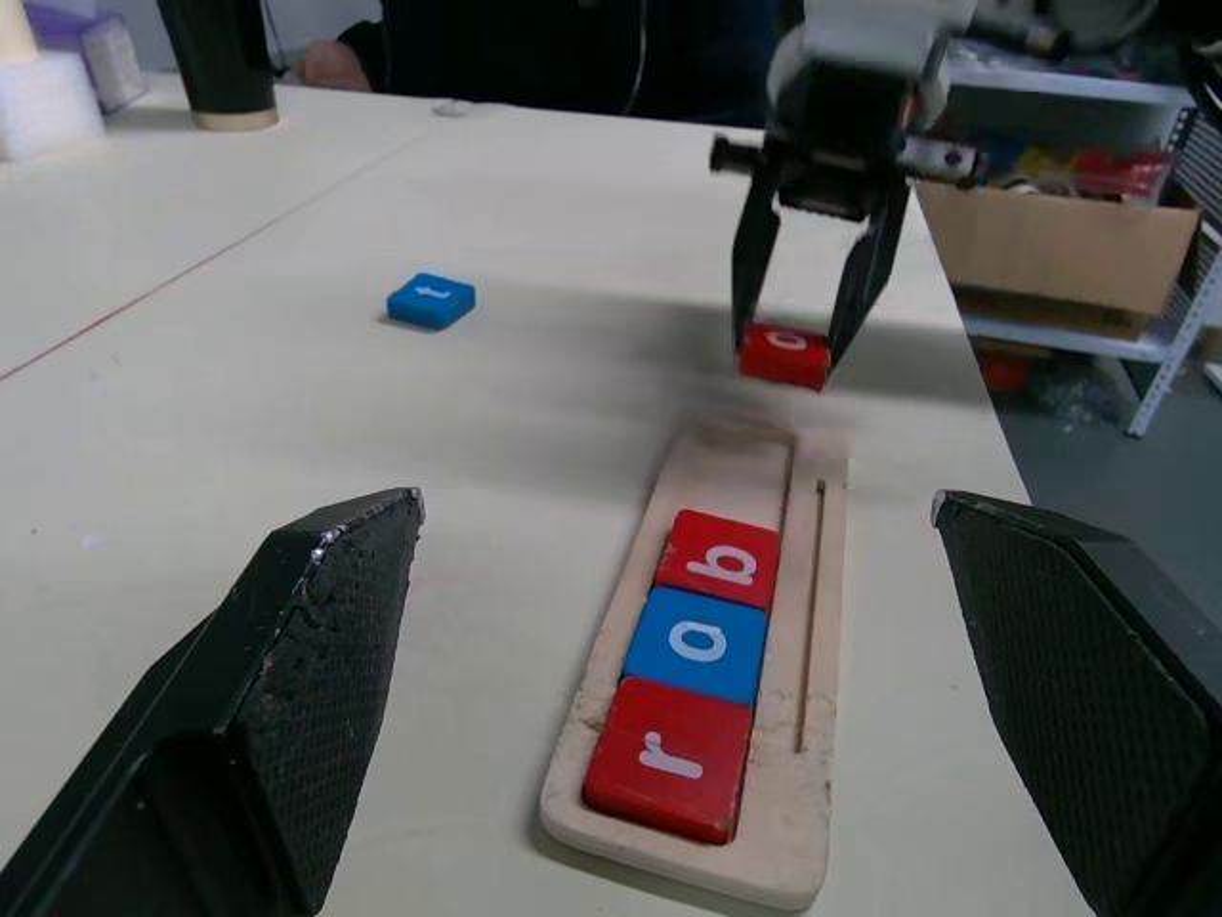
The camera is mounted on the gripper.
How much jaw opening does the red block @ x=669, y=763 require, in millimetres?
Roughly 31 millimetres.

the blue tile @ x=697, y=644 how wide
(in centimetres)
3 centimetres or so.

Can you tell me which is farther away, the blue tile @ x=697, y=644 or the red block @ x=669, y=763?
I think the blue tile.

